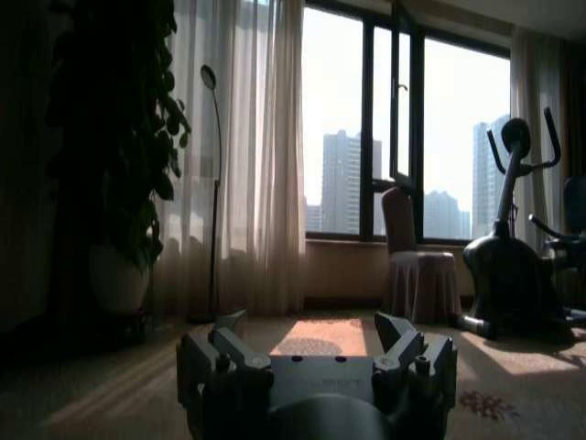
Give the depth of the spot at (551, 336) relative to the camera. I need it in meters. Reply in plain English. In camera coordinates, the spot at (551, 336) has a depth of 2.1 meters.
Which is the more distant of the spot at (24, 378) and the spot at (561, 261)? Reply in plain English. Seen from the camera, of the spot at (24, 378) and the spot at (561, 261) the further one is the spot at (561, 261).
The spot at (321, 328): less than 0.9 meters from camera? Return a boolean. false
Where along the depth axis is the spot at (307, 300), counting from the camera in meters? Reply in plain English. The spot at (307, 300) has a depth from the camera of 2.6 meters.
What's the as-the-crow-flies distance from the spot at (207, 252) to the spot at (551, 336) in meters? Reply in plain English. As the crow flies, the spot at (207, 252) to the spot at (551, 336) is 2.5 meters.
How far away does the spot at (207, 252) sit from the point where this was shot in meters? Reply in plain English. In this image, the depth of the spot at (207, 252) is roughly 2.3 meters.
Distance of the spot at (244, 230) from the lens in meters? Reply in plain English. The spot at (244, 230) appears at a camera distance of 2.4 meters.
Work out how far the spot at (24, 378) is from the spot at (321, 328). I need it in meters. Reply in plain English. Between the spot at (24, 378) and the spot at (321, 328), the distance is 1.6 meters.
